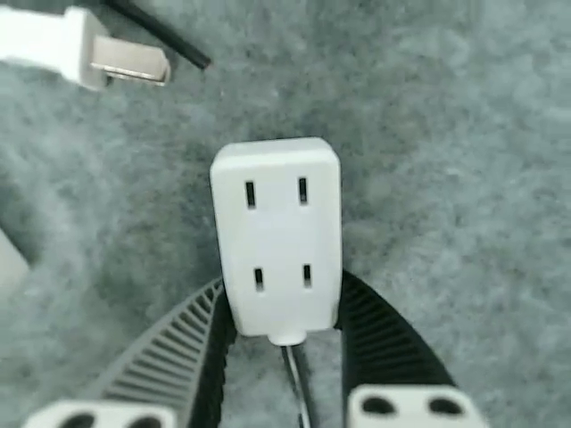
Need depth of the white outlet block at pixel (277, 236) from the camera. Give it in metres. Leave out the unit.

0.099

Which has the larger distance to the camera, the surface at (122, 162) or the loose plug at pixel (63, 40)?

surface at (122, 162)

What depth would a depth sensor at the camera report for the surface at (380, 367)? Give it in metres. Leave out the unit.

0.082

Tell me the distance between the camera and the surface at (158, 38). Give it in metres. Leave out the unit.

0.109

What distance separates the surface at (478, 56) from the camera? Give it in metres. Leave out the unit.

0.113

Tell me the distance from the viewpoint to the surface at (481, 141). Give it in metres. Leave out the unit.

0.121

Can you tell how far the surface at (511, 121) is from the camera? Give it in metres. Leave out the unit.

0.120

